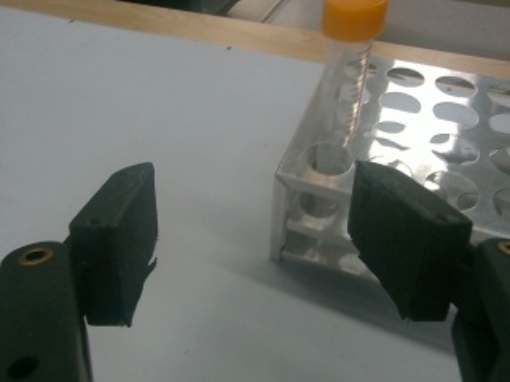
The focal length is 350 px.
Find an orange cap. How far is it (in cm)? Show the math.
Pixel: (353, 23)
Edge pixels: (322, 20), (383, 20)
Apparent size = 383 - 322 = 61 px
Actual size ≈ 1.9 cm
Distance = focal length * actual size / apparent size = 350 * 1.9 / 61 = 10.9 cm
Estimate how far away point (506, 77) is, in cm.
32.6
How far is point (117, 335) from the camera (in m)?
0.173
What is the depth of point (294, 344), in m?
0.165
